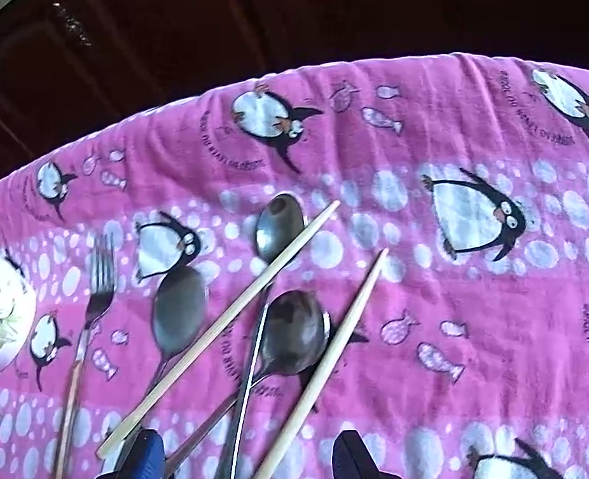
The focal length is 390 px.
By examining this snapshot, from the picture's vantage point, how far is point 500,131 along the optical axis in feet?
0.662

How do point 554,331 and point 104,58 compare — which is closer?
point 554,331

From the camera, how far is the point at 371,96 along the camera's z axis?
22.4 cm

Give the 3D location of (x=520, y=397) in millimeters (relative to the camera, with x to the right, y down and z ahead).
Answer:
(103, 61, 143)

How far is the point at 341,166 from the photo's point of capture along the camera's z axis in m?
0.230

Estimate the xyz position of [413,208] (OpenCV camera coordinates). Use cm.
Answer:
(6.5, -1.9, 21.0)

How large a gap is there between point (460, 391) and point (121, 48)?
3.046 ft

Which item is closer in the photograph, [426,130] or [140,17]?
[426,130]

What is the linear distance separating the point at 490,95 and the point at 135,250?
25.3cm

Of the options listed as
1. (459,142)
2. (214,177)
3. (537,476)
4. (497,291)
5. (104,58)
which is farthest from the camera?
(104,58)

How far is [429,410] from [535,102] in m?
0.188

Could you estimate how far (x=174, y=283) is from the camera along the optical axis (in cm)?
22.0

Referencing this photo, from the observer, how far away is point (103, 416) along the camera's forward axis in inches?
7.45

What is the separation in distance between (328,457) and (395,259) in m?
0.105

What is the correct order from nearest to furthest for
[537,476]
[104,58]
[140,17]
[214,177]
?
[537,476]
[214,177]
[140,17]
[104,58]

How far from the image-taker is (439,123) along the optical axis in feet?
0.696

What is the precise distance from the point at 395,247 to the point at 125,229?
18.5 centimetres

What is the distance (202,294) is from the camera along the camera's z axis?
21.5 centimetres

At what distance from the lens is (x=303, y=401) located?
0.165m

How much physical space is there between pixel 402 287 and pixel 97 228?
0.222m

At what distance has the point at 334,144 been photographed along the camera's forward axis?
0.758ft

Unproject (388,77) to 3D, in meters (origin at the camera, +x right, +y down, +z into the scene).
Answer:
(0.058, -0.102, 0.223)

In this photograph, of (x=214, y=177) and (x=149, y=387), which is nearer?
(x=149, y=387)
